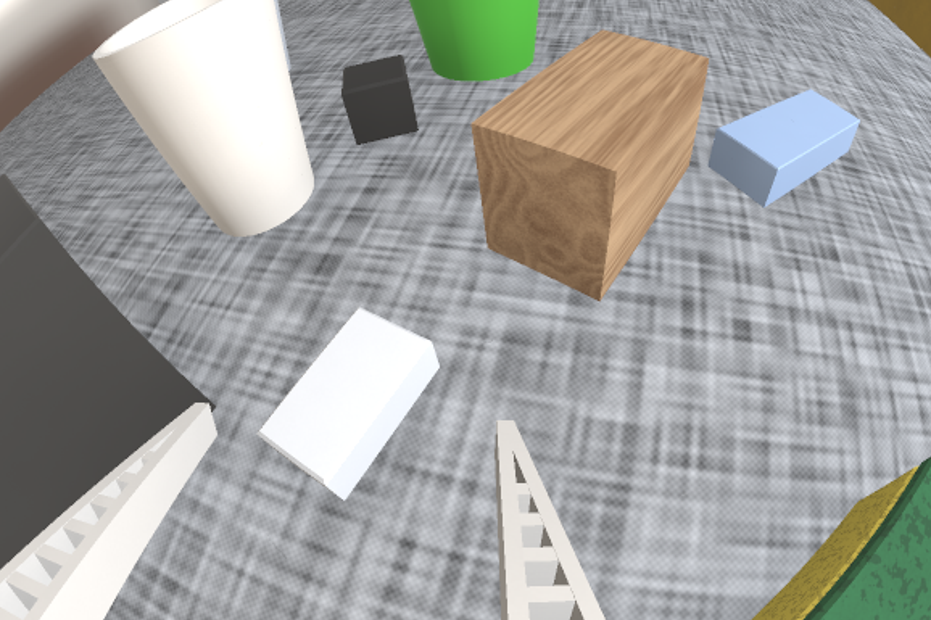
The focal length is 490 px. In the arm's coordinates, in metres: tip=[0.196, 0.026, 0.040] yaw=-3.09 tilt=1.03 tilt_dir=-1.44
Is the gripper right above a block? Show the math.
Block: pixel (351, 400)
Where the gripper would land if lowered vertically: (361, 451)
Error right in the image ~ 0.001 m
Error up in the image ~ 0.008 m
Image right, in the arm's axes = (cos(yaw), sin(yaw)) = (cos(-3.09), sin(-3.09)) = (-0.999, -0.052)
Image up, in the arm's axes = (-sin(yaw), cos(yaw)) = (0.052, -0.999)
Move = error right * image right + error up * image up = 0.001 * (-0.999, -0.052) + 0.008 * (0.052, -0.999) = (-0.001, -0.008) m
Target = tip + move = (0.196, 0.026) + (-0.001, -0.008) = (0.195, 0.018) m
Distance to move = sqrt((-0.001)**2 + (-0.008)**2) = 0.008 m
Lined up (within 0.02 m)? 0.008 < 0.02, so yes
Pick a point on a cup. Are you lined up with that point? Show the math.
Cup: pixel (218, 100)
Where the gripper would land if lowered vertically: (361, 451)
Error right in the image ~ -0.048 m
Error up in the image ~ 0.090 m
Image right, in the arm's axes = (cos(yaw), sin(yaw)) = (cos(-3.09), sin(-3.09)) = (-0.999, -0.052)
Image up, in the arm's axes = (-sin(yaw), cos(yaw)) = (0.052, -0.999)
Move = error right * image right + error up * image up = -0.048 * (-0.999, -0.052) + 0.090 * (0.052, -0.999) = (0.053, -0.087) m
Target = tip + move = (0.196, 0.026) + (0.053, -0.087) = (0.249, -0.061) m
Distance to move = sqrt(0.053**2 + (-0.087)**2) = 0.102 m
Lined up (within 0.02 m)? 0.102 >= 0.02, so no
